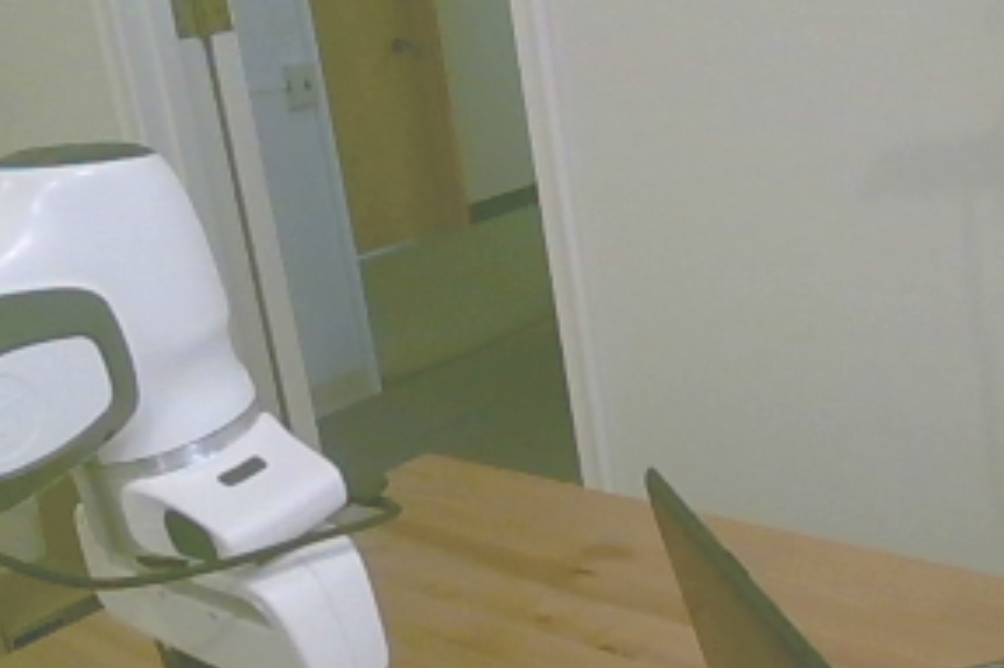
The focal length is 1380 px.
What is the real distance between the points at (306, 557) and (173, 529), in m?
0.058
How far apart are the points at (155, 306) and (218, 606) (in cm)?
14.7
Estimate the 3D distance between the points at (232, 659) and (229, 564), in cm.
8.8
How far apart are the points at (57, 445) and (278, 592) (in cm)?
10.8
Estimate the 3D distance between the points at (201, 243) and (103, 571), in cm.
20.7
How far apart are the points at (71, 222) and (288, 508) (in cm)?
14.7
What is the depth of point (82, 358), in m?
0.540
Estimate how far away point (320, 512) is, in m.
0.597
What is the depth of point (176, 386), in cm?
59.3
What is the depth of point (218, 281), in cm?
61.2
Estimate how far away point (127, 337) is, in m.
0.562
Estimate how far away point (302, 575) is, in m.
0.588
